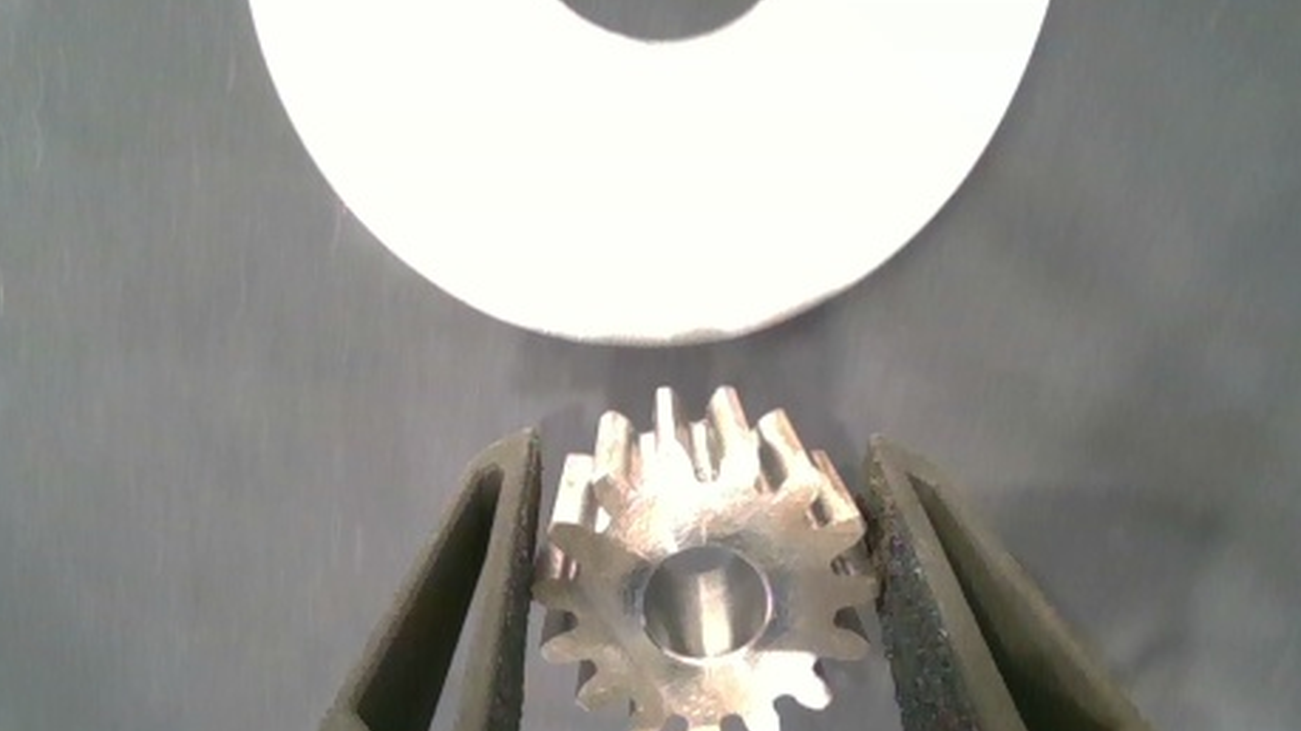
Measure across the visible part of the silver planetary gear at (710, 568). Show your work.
Actual size ≈ 4.0 cm
Edge pixels: (548, 539), (869, 597)
Apparent size = sqrt((869 - 548)^2 + (597 - 539)^2) = 326 px
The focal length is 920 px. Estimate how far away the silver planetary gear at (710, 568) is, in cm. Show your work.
Distance = focal length * actual size / apparent size = 920 * 4.0 / 326 = 11.3 cm
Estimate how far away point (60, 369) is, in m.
0.173
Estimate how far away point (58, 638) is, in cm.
18.4
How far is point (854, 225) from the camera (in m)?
0.163
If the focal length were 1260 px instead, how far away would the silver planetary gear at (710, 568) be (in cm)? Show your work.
Distance = focal length * actual size / apparent size = 1260 * 4.0 / 326 = 15.5 cm
